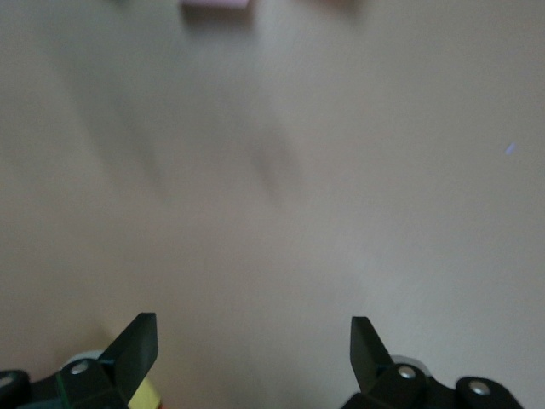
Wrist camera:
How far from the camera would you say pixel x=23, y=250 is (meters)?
0.308m
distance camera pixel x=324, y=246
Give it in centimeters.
29.7cm
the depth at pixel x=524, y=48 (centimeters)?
26.9cm
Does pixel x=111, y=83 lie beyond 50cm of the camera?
Nope
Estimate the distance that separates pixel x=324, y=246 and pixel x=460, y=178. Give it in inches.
5.2in
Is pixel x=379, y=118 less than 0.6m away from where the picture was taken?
Yep
